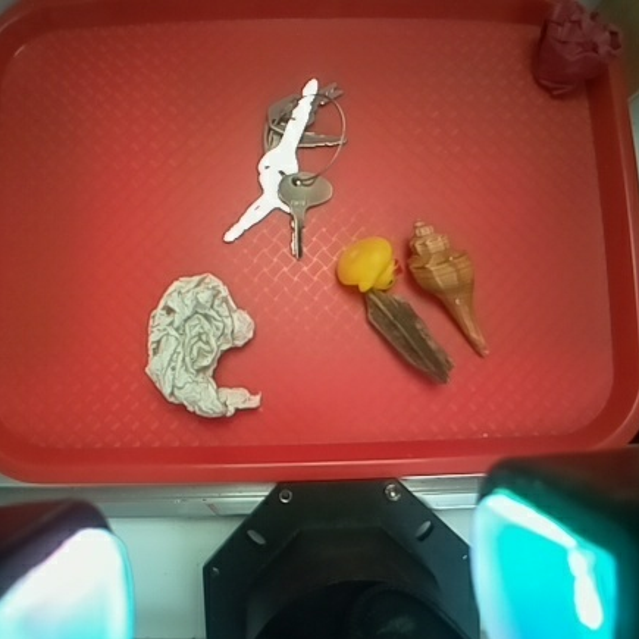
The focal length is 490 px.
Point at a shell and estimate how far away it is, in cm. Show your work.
Pixel: (445, 278)
Edge pixels: (437, 300), (473, 270)
Apparent span = sqrt((473 - 437)**2 + (300 - 270)**2) = 47 px
True span ~ 2.8 cm
Depth = focal length * true span / apparent span = 490 * 2.8 / 47 = 29.2 cm
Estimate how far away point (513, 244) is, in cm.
30.1
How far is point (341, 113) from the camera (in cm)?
30.3
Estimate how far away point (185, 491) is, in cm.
29.6
